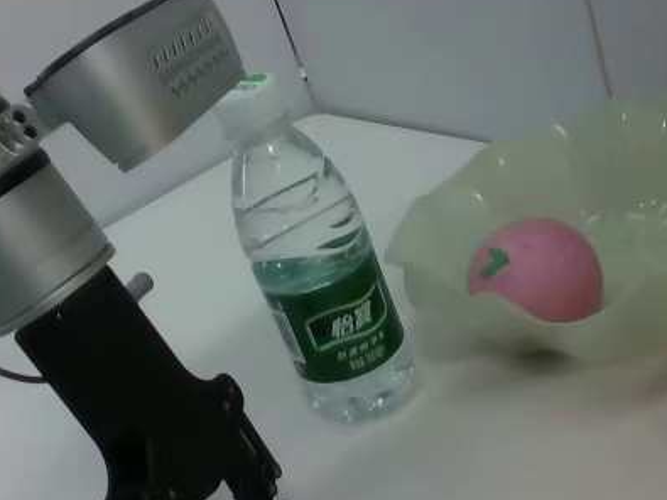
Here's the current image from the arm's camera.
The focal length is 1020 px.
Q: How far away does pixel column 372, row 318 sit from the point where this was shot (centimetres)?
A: 50.0 centimetres or so.
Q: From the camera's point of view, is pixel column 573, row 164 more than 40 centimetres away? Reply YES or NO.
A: YES
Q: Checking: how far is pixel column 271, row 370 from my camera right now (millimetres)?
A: It's roughly 598 millimetres from the lens.
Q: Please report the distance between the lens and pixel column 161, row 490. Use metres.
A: Close to 0.366 metres.
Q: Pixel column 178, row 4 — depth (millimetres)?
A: The camera is 359 millimetres from pixel column 178, row 4.
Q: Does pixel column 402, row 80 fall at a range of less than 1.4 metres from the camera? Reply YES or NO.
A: YES
